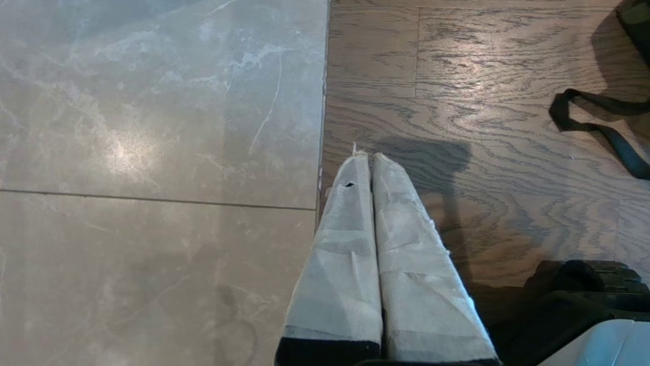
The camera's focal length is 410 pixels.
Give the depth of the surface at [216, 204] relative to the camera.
~56.5 cm

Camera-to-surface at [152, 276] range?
~57.3 cm

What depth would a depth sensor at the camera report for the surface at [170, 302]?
~57.2 cm

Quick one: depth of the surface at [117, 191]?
~57.2 cm

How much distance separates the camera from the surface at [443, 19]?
~54.6 cm

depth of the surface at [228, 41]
~55.9 cm

